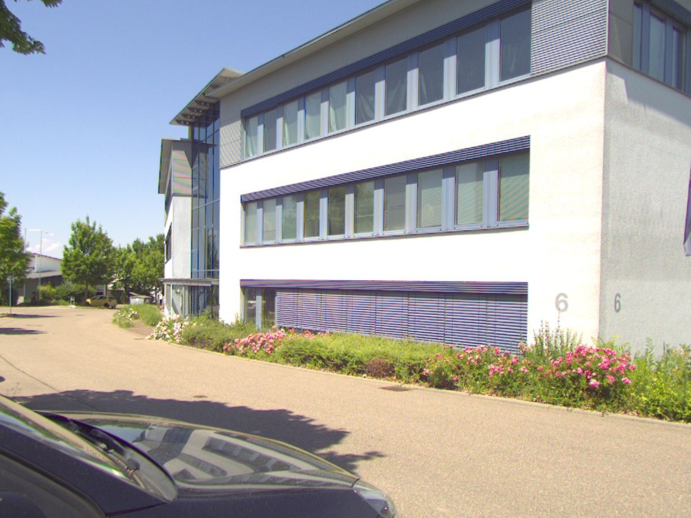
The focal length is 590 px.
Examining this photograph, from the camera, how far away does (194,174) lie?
104 ft

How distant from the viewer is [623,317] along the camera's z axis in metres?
13.4

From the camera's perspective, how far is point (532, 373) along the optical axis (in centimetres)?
1018

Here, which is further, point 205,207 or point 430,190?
point 205,207

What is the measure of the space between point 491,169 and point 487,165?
14 cm

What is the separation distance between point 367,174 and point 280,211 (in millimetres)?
4650

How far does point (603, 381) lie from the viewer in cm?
899

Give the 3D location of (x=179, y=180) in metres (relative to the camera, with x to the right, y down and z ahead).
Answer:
(-9.01, -4.09, 31.44)

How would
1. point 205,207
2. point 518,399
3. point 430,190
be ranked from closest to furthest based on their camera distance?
point 518,399
point 430,190
point 205,207

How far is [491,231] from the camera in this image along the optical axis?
48.5 ft

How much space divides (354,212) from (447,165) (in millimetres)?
3577

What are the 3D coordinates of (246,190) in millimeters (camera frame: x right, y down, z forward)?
(-3856, -2545, 22798)

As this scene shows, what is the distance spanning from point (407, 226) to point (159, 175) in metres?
30.7

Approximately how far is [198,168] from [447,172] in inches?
702

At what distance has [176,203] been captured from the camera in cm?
3137

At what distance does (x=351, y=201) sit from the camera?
735 inches

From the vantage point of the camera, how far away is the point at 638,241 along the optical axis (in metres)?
13.8

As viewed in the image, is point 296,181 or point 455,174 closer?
point 455,174

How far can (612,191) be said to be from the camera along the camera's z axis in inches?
513

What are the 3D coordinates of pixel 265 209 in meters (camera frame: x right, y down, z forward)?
(-3.05, -1.80, 22.23)

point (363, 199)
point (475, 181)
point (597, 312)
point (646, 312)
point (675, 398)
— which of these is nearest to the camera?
point (675, 398)

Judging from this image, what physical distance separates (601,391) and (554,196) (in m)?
5.48

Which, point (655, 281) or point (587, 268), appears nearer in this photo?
point (587, 268)
